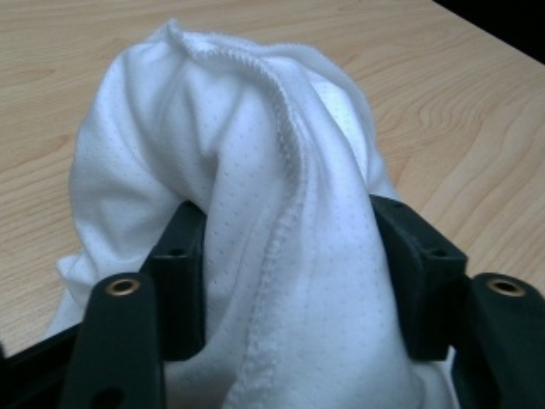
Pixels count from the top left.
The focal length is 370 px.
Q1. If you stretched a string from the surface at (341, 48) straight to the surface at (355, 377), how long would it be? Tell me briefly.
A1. Somewhere around 10.5 inches.

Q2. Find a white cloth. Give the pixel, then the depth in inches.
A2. (234, 144), 3.3 inches

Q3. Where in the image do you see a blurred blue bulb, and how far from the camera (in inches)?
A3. I don't see a blurred blue bulb.

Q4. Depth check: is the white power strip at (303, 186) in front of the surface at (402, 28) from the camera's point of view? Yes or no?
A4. The camera can't see the white power strip from here.

